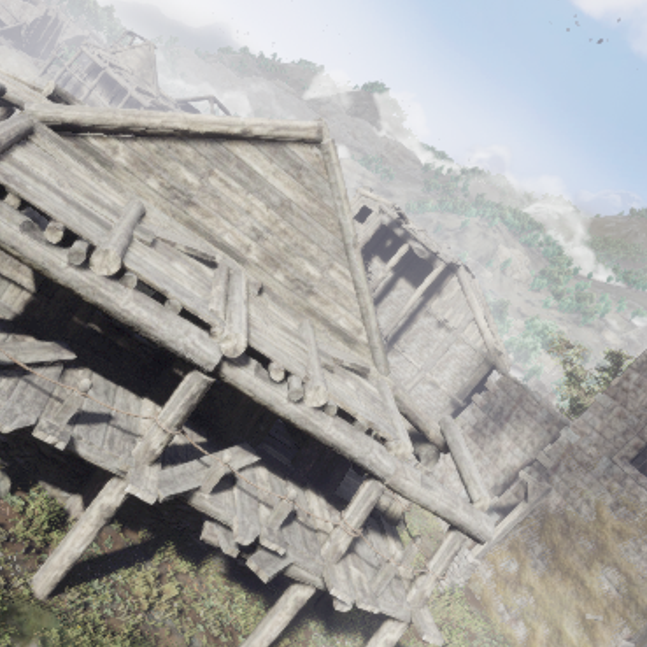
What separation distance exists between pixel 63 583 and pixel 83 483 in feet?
6.36

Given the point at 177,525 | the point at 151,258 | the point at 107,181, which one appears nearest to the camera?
the point at 151,258

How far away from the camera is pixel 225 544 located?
9.71m

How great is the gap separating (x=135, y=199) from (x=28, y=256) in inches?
106

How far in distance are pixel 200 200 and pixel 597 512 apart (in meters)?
16.9

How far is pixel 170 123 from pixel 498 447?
20006 mm

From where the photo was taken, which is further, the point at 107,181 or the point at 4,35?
the point at 4,35

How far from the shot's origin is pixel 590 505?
19.8 meters

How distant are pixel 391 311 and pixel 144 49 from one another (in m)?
35.0

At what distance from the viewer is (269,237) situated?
36.0 ft

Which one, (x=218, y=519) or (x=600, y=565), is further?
(x=600, y=565)

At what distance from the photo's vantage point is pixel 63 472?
10890 mm

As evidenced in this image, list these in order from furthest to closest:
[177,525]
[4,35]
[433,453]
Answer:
[4,35] → [433,453] → [177,525]

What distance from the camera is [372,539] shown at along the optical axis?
13.0m

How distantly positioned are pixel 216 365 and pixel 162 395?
228 cm

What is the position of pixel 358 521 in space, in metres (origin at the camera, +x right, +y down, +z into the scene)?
(0.63, 3.75, 10.70)

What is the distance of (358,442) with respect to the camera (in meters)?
10.3

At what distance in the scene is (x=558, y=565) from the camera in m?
19.5

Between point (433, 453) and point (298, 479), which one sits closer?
point (298, 479)

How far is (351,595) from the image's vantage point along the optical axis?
33.8 ft

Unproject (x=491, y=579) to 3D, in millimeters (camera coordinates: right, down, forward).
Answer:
(6016, 9268, 20792)

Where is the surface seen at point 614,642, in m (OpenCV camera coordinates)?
(8.64, 9.56, 17.45)

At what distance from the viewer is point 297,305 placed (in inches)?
457
